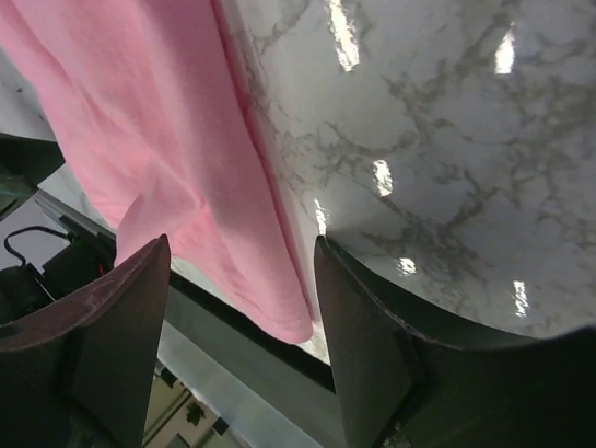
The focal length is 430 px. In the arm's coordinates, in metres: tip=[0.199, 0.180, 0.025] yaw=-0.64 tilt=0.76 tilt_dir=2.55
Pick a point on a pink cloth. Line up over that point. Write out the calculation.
Pink cloth: pixel (97, 8)
Going straight down, the gripper lands at: (257, 232)
Gap right in the image ≈ -0.067 m
Gap up in the image ≈ 0.060 m
Image right, in the arm's axes = (cos(yaw), sin(yaw)) = (cos(-0.64), sin(-0.64)) = (0.802, -0.597)
Image up, in the arm's axes = (-sin(yaw), cos(yaw)) = (0.597, 0.802)
Move = gap right × image right + gap up × image up = -0.067 × (0.802, -0.597) + 0.060 × (0.597, 0.802) = (-0.018, 0.088) m
Target = tip + move = (0.199, 0.180) + (-0.018, 0.088) = (0.181, 0.268) m
Distance to move = √((-0.018)² + 0.088²) = 0.090 m
Lined up already (within 0.02 m)? 0.090 ≥ 0.02, so no
